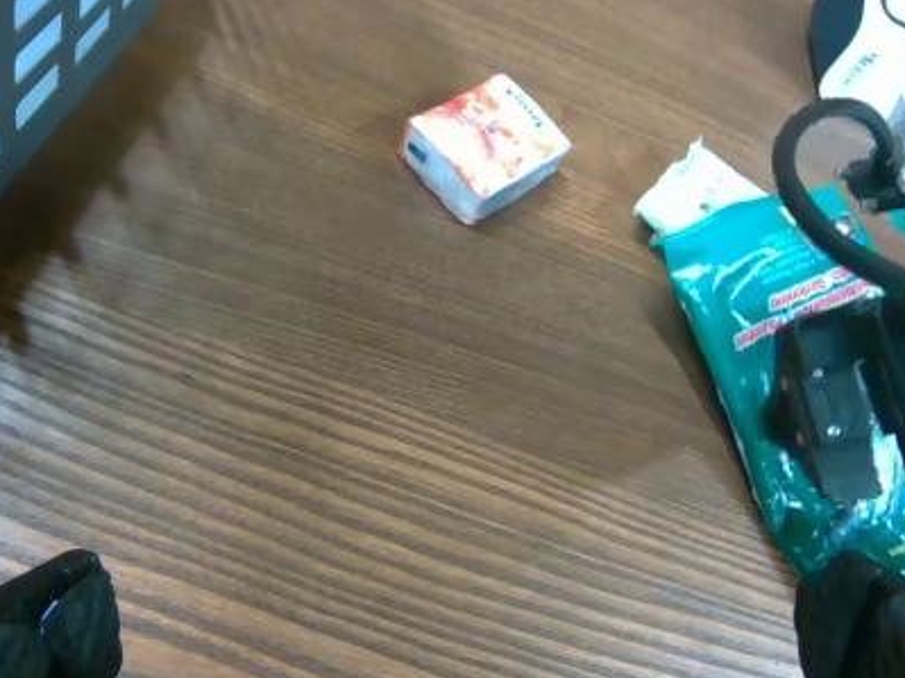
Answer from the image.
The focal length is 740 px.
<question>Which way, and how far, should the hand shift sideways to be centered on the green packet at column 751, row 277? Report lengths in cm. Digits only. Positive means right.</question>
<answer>13.8</answer>
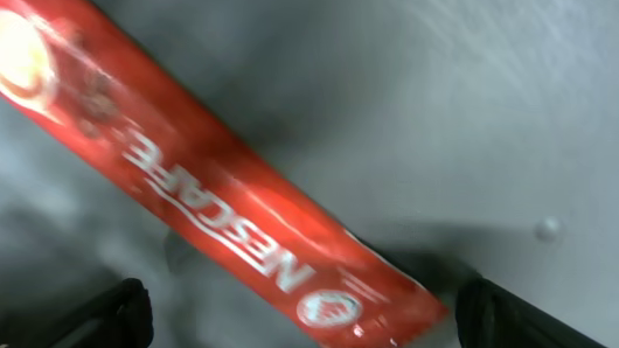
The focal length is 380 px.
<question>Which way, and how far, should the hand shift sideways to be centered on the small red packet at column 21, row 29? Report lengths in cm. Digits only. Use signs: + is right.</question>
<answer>-5.6</answer>
